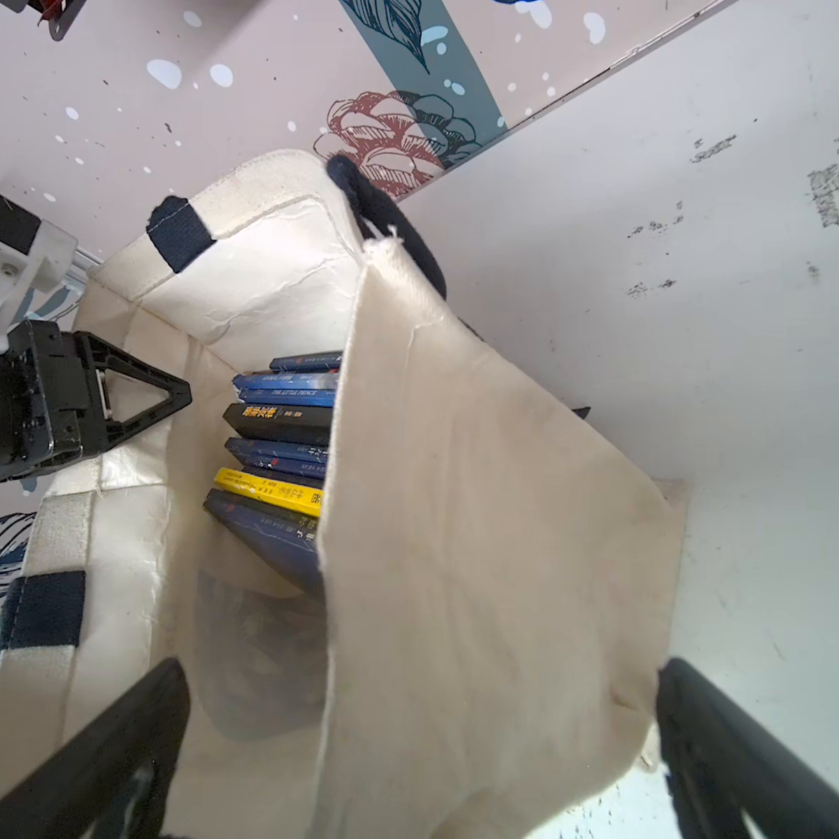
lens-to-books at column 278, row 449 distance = 29.0cm.
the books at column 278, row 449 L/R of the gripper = Left.
